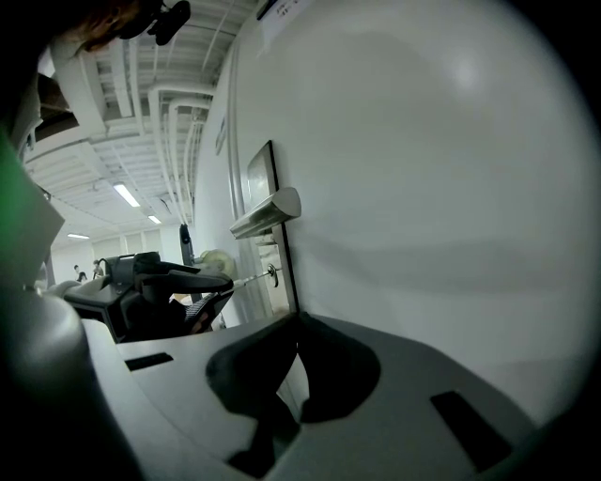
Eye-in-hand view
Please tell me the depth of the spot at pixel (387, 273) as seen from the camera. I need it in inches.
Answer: 4.1 inches
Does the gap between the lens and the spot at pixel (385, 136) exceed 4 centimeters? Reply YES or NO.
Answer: YES
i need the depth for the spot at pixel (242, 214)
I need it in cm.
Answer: 32.5 centimeters
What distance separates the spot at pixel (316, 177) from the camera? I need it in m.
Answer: 0.139 meters
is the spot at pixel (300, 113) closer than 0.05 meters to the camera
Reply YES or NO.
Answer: NO
